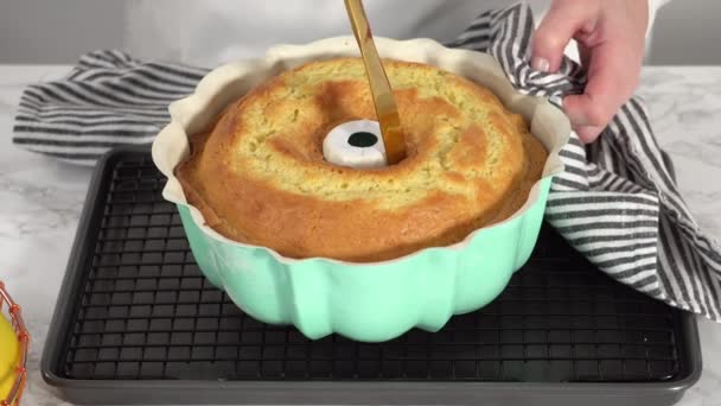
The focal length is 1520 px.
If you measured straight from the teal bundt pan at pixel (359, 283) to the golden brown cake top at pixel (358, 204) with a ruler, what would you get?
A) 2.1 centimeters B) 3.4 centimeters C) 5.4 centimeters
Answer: C
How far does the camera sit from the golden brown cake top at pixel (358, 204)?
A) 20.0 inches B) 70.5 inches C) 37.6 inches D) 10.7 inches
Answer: C
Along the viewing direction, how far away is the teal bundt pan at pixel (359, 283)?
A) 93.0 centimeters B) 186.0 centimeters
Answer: A
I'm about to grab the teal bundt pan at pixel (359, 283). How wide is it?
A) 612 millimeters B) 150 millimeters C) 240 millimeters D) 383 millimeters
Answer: C
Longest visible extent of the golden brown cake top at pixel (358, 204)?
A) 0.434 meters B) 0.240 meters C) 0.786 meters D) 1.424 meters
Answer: B
